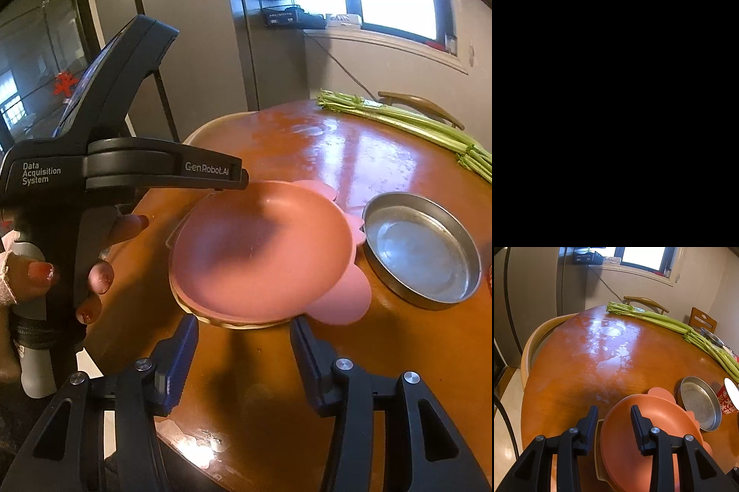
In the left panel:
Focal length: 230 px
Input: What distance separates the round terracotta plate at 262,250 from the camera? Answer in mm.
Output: Close to 191 mm.
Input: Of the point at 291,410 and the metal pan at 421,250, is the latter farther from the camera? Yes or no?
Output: yes
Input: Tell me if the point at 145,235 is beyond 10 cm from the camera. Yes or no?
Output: yes
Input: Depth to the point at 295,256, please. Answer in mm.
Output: The camera is 182 mm from the point at 295,256.
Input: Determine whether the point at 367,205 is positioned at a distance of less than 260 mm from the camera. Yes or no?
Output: yes
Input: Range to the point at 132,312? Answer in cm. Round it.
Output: It's about 18 cm away.
